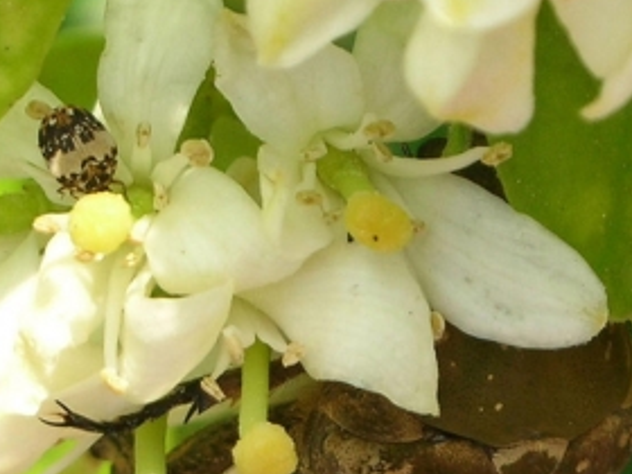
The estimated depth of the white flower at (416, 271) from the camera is 99 mm.
